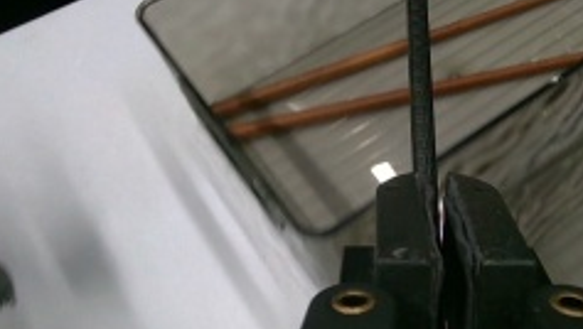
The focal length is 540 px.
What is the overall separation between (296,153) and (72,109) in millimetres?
147

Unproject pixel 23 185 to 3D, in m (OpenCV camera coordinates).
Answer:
(-0.144, 0.012, 0.318)

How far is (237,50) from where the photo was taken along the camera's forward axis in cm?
30.5

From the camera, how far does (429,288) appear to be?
0.070 metres

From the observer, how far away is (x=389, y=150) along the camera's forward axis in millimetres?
276

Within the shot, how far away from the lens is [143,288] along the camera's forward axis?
0.265 meters

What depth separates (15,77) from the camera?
1.222 feet

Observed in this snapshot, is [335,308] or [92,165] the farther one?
[92,165]

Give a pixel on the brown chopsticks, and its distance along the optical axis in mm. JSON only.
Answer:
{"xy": [387, 96], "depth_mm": 289}

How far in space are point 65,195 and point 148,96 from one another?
2.92 inches

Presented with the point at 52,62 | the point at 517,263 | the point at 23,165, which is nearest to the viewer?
the point at 517,263

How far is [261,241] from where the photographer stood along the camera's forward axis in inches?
10.42

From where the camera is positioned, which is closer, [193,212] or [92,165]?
[193,212]

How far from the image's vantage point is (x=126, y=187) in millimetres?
303

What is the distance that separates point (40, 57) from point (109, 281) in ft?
0.599

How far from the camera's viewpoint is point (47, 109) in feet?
1.149

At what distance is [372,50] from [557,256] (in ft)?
0.508

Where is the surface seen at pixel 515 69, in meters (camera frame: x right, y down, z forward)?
(0.124, -0.053, 0.282)
